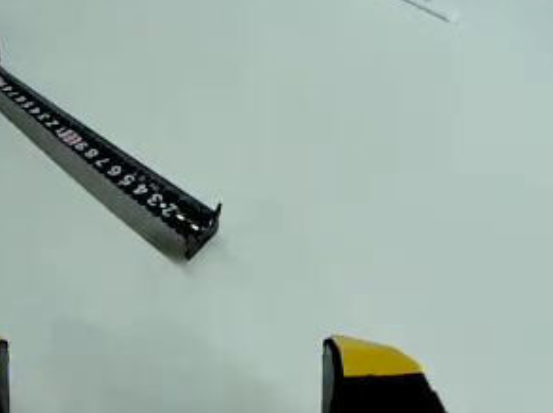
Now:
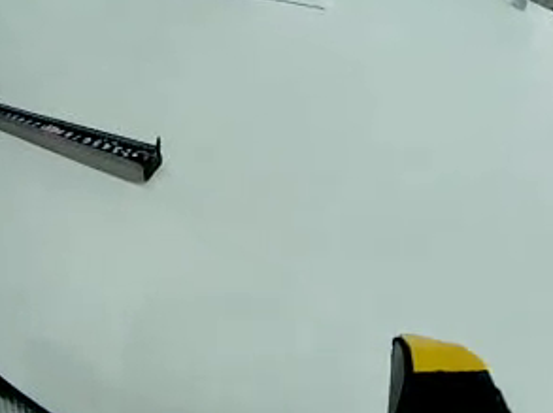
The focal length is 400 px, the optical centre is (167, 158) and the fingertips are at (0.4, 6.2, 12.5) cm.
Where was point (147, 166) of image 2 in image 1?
[192, 237]
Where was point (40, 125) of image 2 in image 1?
[57, 126]
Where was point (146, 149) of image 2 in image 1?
[198, 212]
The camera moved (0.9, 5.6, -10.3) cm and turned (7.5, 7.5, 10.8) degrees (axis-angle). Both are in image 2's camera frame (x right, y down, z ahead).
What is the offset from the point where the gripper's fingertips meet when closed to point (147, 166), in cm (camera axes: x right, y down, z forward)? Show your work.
Match in image 1: (192, 237)
Lens distortion: small
Without the rotation = (192, 237) rotated by (-7.5, -7.5, -10.8) degrees = (160, 291)
Parallax in y = 291 − 166 = 125 px
Pixels from centre = 291 − 158 = 133 px
Depth = (focal length × move down − pixels from centre × move ahead) / parallax = (400 × 5.6 − 133 × (-10.3)) / 125 = (2240 − (-1369.9)) / 125 = 3609.9 / 125 = 28.9 cm
Right of the camera = (x − centre x) × depth / focal length = (147 − 167) × 28.9 / 400 = -1.4 cm
Down from the camera = (y − centre y) × depth / focal length = (166 − 158) × 28.9 / 400 = 0.6 cm
From the fingertips = (right, down, depth) − fingertips = (-1.4, 0.6, 28.9) − (0.4, 6.2, 12.5) = (-1.8, -5.6, 16.4) cm
Between the fingers? no
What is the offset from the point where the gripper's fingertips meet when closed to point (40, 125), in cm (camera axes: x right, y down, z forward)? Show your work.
Match in image 1: (57, 126)
Lens distortion: small
Without the rotation = (57, 126) rotated by (-7.5, -7.5, -10.8) degrees = (-1, 205)
Parallax in y = 205 − 125 = 80 px
Pixels from centre = 205 − 158 = 47 px
Depth = (focal length × move down − pixels from centre × move ahead) / parallax = (400 × 5.6 − 47 × (-10.3)) / 80 = (2240 − (-484.1)) / 80 = 2724.1 / 80 = 34.1 cm
Right of the camera ≈ -11.2 cm
Down from the camera ≈ -2.9 cm
From the fingertips = (right, down, depth) − fingertips = (-11.2, -2.9, 34.1) − (0.4, 6.2, 12.5) = (-11.6, -9.1, 21.6) cm
Between the fingers? no
